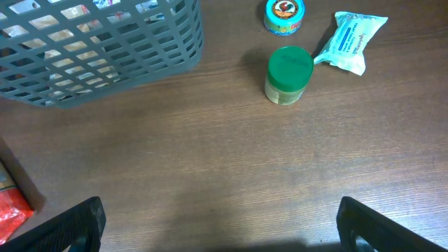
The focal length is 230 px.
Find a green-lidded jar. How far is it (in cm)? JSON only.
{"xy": [291, 65], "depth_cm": 33.6}
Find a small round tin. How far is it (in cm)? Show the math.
Location: (285, 10)
Edge pixels: (264, 17), (302, 17)
Span in the image = 302 - 264 = 38 px
True span: about 6.9 cm
Distance = focal length * true span / span in the image = 230 * 6.9 / 38 = 41.8 cm
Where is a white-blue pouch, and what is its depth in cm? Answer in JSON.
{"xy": [358, 25], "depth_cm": 39.7}
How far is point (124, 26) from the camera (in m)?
0.296
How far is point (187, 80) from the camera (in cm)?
44.5
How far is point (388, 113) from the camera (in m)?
0.383
